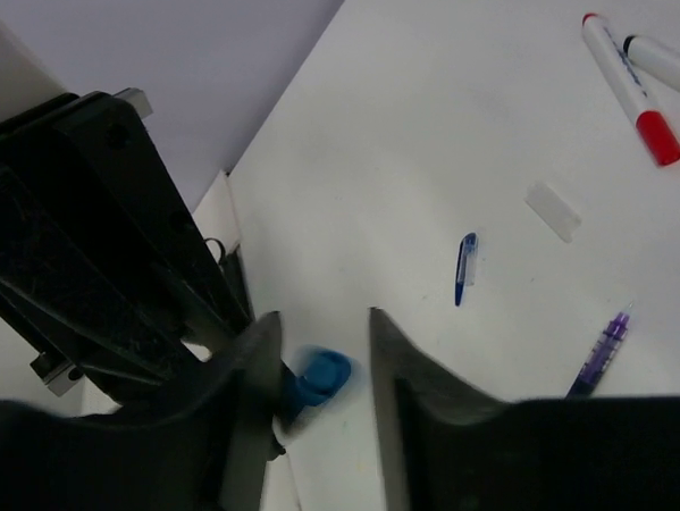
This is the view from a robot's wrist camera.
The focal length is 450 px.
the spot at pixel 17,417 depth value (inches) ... 1.3
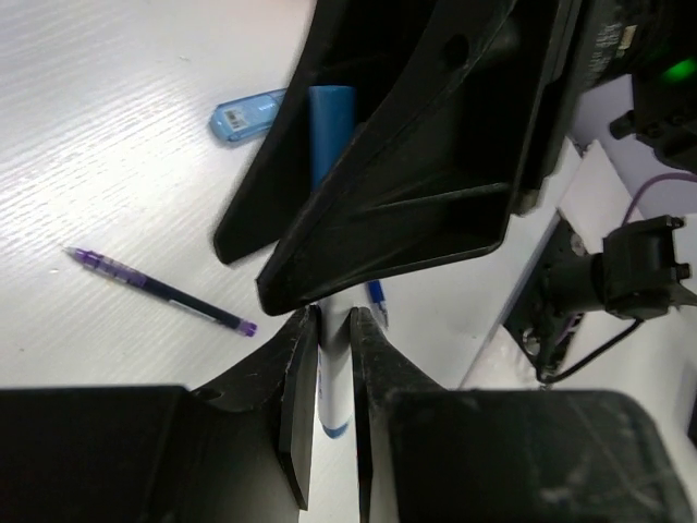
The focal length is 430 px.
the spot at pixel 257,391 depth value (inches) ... 3.0
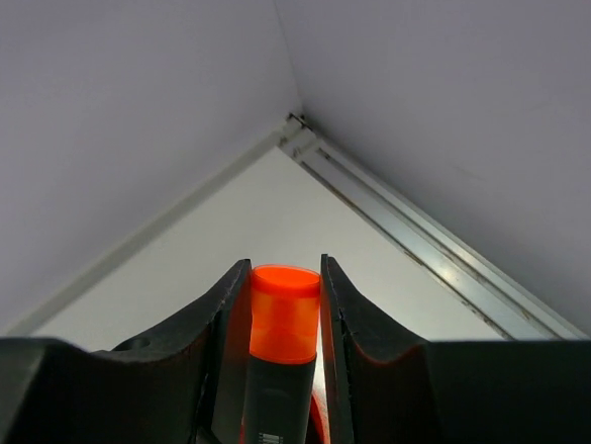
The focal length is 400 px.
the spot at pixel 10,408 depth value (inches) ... 1.2
